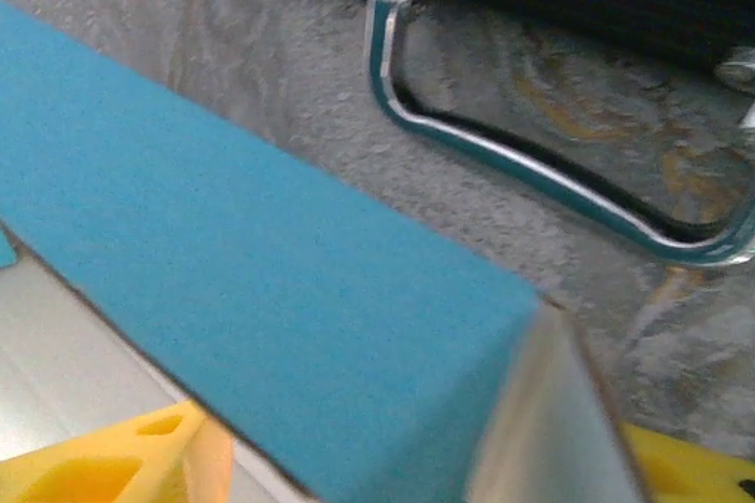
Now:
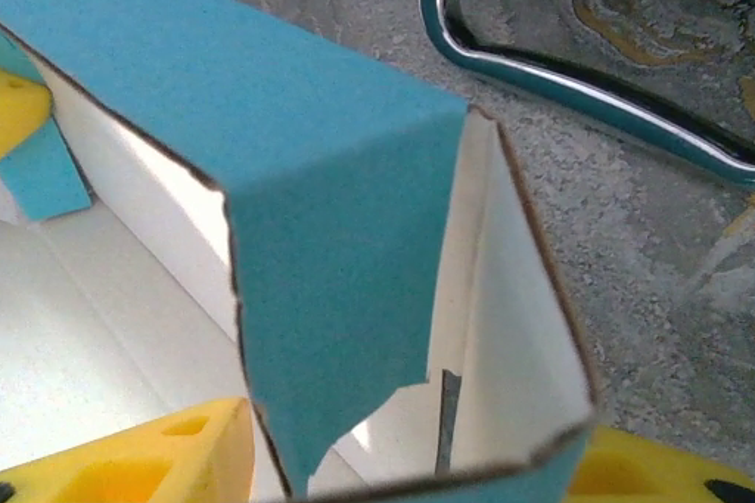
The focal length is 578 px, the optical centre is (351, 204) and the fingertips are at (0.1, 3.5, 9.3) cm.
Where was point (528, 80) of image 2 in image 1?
[474, 150]
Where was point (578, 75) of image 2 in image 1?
[518, 147]
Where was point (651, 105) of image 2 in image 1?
[588, 182]
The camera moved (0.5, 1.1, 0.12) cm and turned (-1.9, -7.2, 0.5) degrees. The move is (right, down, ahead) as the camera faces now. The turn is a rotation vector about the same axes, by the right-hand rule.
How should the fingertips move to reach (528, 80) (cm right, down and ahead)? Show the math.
In image 1: (474, 150)
Lens distortion: small
With the camera's turn undone = (474, 150) rotated by (1.9, 7.2, -0.5) degrees = (552, 127)
Parallax in y = 127 − 80 = 47 px
Pixels from centre = 127 − 204 = -77 px
Depth = (focal length × move down − pixels from centre × move ahead) ÷ parallax = (578 × 1.1 − (-77) × 0.12) ÷ 47 = (635.8 − (-9.24)) ÷ 47 = 645.04 ÷ 47 = 13.7 cm
Right of the camera = (x − centre x) × depth ÷ focal length = (528 − 351) × 13.7 ÷ 578 = 4.2 cm
Down from the camera = (y − centre y) × depth ÷ focal length = (80 − 204) × 13.7 ÷ 578 = -2.9 cm
From the fingertips = (right, down, depth) − fingertips = (4.2, -2.9, 13.7) − (0.1, 3.5, 9.3) = (4.1, -6.4, 4.4) cm
Between the fingers? no
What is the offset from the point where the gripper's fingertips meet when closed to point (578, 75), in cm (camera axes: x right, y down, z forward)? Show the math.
In image 1: (518, 147)
Lens distortion: small
With the camera's turn undone = (518, 147) rotated by (1.9, 7.2, -0.5) degrees = (600, 123)
Parallax in y = 123 − 75 = 48 px
Pixels from centre = 123 − 204 = -81 px
Depth = (focal length × move down − pixels from centre × move ahead) ÷ parallax = (578 × 1.1 − (-81) × 0.12) ÷ 48 = (635.8 − (-9.72)) ÷ 48 = 645.52 ÷ 48 = 13.4 cm
Right of the camera = (x − centre x) × depth ÷ focal length = (578 − 351) × 13.4 ÷ 578 = 5.3 cm
Down from the camera = (y − centre y) × depth ÷ focal length = (75 − 204) × 13.4 ÷ 578 = -3.0 cm
From the fingertips = (right, down, depth) − fingertips = (5.3, -3.0, 13.4) − (0.1, 3.5, 9.3) = (5.2, -6.5, 4.1) cm
Between the fingers? no
